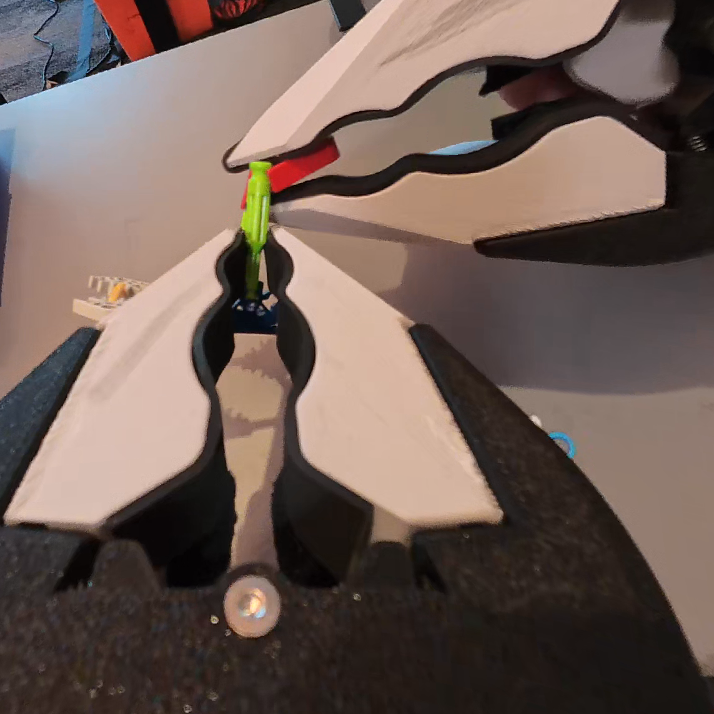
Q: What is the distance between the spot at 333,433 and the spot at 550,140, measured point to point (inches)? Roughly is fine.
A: 3
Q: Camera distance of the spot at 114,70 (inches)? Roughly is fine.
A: 11
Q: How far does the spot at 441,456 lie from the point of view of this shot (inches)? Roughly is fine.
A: 3
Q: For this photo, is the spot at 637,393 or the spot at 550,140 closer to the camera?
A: spot at 550,140
